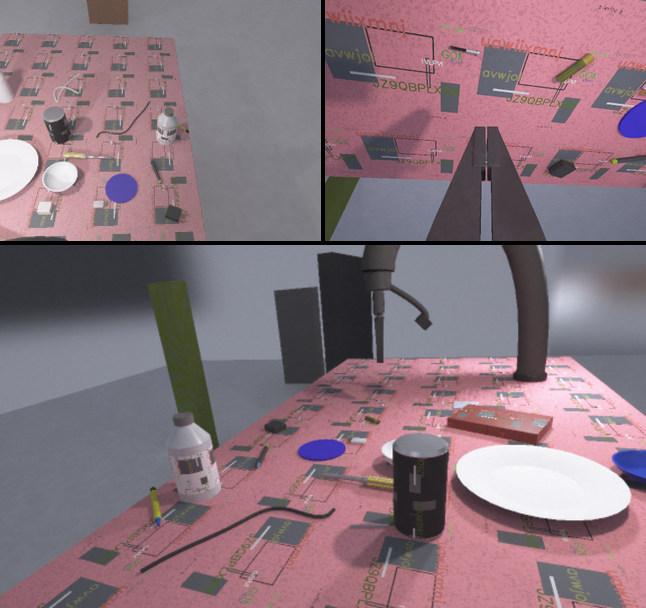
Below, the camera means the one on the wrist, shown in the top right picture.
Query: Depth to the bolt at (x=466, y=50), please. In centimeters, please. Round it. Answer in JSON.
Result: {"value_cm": 20}
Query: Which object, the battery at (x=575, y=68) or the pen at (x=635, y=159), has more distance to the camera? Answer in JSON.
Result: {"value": "pen"}
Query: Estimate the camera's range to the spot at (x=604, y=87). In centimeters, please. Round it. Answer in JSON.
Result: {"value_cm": 25}
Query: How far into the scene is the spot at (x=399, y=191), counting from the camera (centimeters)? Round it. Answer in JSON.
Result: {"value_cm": 187}
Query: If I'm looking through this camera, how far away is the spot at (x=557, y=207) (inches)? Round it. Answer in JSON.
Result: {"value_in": 94}
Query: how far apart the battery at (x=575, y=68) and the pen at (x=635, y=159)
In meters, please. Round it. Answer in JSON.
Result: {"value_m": 0.28}
